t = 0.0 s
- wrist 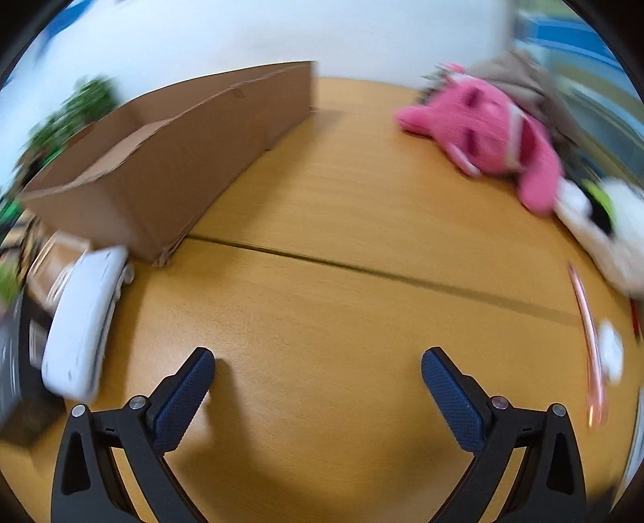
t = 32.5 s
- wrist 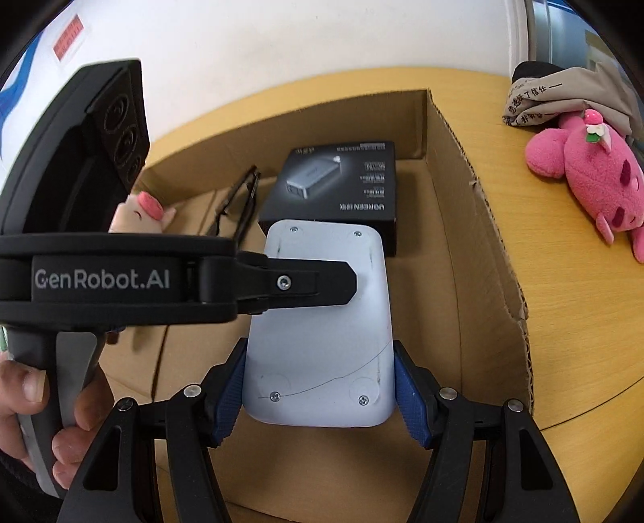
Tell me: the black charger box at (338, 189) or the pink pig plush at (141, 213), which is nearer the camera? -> The black charger box.
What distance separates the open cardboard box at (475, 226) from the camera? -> 11.1 cm.
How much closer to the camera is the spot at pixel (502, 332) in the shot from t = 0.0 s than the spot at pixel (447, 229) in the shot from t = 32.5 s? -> 5.4 cm.
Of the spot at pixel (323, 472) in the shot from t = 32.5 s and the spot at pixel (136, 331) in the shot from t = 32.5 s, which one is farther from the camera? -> The spot at pixel (136, 331) in the shot from t = 32.5 s.
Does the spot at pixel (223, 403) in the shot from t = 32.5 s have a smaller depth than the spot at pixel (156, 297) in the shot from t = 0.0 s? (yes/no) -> Yes.
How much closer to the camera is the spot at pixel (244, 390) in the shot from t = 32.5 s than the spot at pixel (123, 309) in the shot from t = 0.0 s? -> 4.6 cm.
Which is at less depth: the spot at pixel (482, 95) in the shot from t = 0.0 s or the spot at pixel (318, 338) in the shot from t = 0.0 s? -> The spot at pixel (318, 338) in the shot from t = 0.0 s.
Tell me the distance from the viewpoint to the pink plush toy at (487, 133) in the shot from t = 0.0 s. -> 17.5 cm.
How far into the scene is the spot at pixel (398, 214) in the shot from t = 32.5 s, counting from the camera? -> 20.4 cm.
